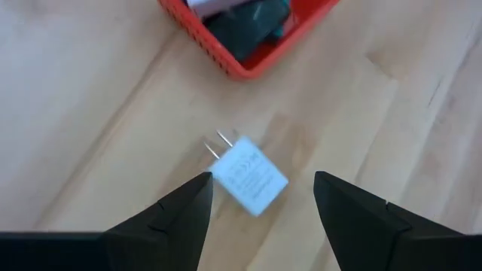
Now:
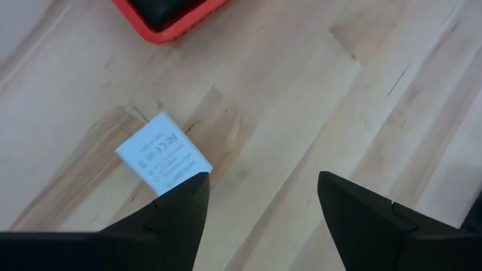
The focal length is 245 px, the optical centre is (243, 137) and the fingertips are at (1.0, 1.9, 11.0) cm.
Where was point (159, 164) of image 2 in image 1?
[245, 179]
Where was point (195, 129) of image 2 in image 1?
[266, 149]
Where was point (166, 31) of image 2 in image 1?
[257, 68]
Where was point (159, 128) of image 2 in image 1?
[243, 148]
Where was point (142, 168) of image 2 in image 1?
[232, 184]
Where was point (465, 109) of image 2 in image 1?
out of view
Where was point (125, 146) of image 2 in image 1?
[217, 165]
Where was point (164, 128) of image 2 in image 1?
[247, 148]
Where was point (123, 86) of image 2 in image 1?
[205, 118]
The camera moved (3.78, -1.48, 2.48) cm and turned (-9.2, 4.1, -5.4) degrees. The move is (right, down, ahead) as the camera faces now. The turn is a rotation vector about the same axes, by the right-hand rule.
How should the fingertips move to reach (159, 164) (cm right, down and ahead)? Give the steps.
In image 1: (245, 179)
Lens distortion: small
Without the rotation = (245, 179) rotated by (9.2, -4.1, 5.4) degrees = (225, 139)
Parallax in x = 225 - 159 = 66 px
Pixels from centre = 225 - 243 = -18 px
Depth = (focal length × move right - pixels from centre × move ahead) / parallax = (245 × 3.78 - (-18) × 2.48) / 66 = (926.1 - (-44.64)) / 66 = 970.74 / 66 = 14.7 cm
Right of the camera = (x - centre x) × depth / focal length = (159 - 243) × 14.7 / 245 = -5.0 cm
Down from the camera = (y - centre y) × depth / focal length = (164 - 137) × 14.7 / 245 = 1.6 cm
From the fingertips = (right, down, depth) - fingertips = (-5.0, 1.6, 14.7) - (1.0, 1.9, 11.0) = (-6.0, -0.3, 3.7) cm
Is that point where the fingertips would close? no
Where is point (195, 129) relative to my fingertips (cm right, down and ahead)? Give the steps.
In image 1: (266, 149)
Lens distortion: small
Without the rotation = (266, 149) rotated by (9.2, -4.1, 5.4) degrees = (249, 111)
Parallax in x = 249 - 195 = 54 px
Pixels from centre = 249 - 243 = 6 px
Depth = (focal length × move right - pixels from centre × move ahead) / parallax = (245 × 3.78 - 6 × 2.48) / 54 = (926.1 - 14.88) / 54 = 911.22 / 54 = 16.9 cm
Right of the camera = (x - centre x) × depth / focal length = (195 - 243) × 16.9 / 245 = -3.3 cm
Down from the camera = (y - centre y) × depth / focal length = (129 - 137) × 16.9 / 245 = -0.6 cm
From the fingertips = (right, down, depth) - fingertips = (-3.3, -0.6, 16.9) - (1.0, 1.9, 11.0) = (-4.3, -2.5, 5.9) cm
Is that point where the fingertips would close? no
